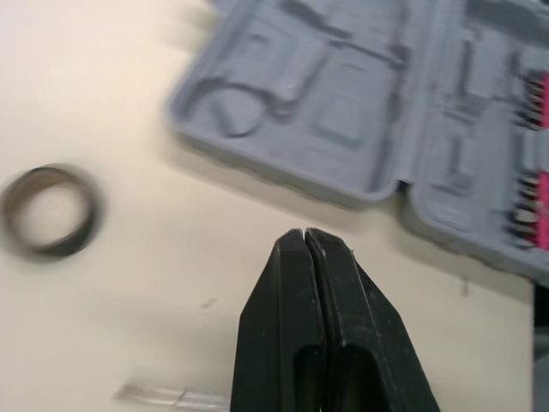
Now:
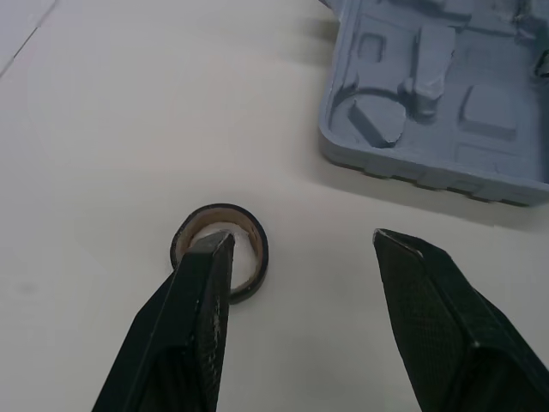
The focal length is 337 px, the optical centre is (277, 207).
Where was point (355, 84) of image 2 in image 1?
[224, 77]
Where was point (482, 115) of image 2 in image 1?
[334, 123]
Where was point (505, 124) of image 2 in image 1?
[353, 134]
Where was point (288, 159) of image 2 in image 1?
[146, 137]
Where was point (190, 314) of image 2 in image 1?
on the gripper
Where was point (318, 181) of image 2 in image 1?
[167, 161]
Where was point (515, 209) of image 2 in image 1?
[343, 212]
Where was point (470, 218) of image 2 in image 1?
[302, 214]
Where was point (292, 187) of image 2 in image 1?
[141, 163]
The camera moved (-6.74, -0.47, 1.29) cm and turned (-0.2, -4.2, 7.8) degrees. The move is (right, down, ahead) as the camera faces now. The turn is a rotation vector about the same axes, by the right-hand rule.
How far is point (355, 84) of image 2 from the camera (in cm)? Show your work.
Match in image 1: (224, 77)
Lens distortion: small
Without the rotation = (224, 77) rotated by (0.2, 4.2, -7.8) degrees = (232, 84)
Shift in x = 232 − 355 = -123 px
Pixels from centre = 232 − 277 = -45 px
Depth = (focal length × move right − pixels from centre × move ahead) / shift = (337 × (-6.74) − (-45) × 1.29) / (-123) = (-2271.38 − (-58.05)) / (-123) = -2213.33 / (-123) = 18.0 cm
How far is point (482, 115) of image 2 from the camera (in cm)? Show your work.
Match in image 1: (334, 123)
Lens distortion: small
Without the rotation = (334, 123) rotated by (0.2, 4.2, -7.8) degrees = (347, 112)
Shift in x = 347 − 482 = -135 px
Pixels from centre = 347 − 277 = 70 px
Depth = (focal length × move right − pixels from centre × move ahead) / shift = (337 × (-6.74) − 70 × 1.29) / (-135) = (-2271.38 − 90.3) / (-135) = -2361.68 / (-135) = 17.5 cm
